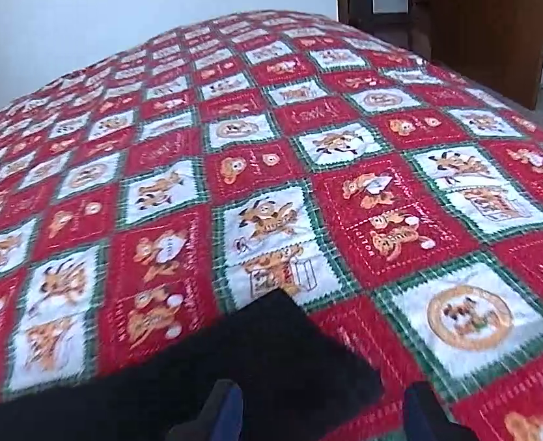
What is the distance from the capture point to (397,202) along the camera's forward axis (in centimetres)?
32.6

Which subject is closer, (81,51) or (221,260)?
(221,260)

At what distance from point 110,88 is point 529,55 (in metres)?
2.050

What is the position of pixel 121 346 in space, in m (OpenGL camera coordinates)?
(-0.108, -0.084, -0.259)

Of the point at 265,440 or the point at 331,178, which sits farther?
the point at 331,178

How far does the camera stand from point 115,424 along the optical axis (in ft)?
0.677

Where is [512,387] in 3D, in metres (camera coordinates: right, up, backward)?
(0.125, -0.084, -0.167)

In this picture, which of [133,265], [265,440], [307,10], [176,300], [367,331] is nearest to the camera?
[265,440]

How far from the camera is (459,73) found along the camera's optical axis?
2.364m

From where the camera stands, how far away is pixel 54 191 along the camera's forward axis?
0.452m

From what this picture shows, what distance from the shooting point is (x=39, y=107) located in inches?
34.40

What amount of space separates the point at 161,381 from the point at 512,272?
0.798 ft

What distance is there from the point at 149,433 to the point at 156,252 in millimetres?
161

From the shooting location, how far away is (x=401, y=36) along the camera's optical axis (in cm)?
335.6

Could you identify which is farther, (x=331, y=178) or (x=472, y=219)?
(x=331, y=178)

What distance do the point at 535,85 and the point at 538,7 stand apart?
454 millimetres

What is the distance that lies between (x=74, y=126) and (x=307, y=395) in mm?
652

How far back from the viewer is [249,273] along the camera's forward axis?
29.3 centimetres

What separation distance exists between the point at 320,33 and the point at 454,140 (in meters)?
0.491

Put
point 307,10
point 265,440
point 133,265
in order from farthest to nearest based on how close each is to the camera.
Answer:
point 307,10, point 133,265, point 265,440

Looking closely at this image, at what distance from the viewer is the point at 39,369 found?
250 millimetres

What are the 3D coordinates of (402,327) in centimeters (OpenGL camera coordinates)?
(7.9, -6.4, -22.5)

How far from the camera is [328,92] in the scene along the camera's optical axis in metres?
0.535
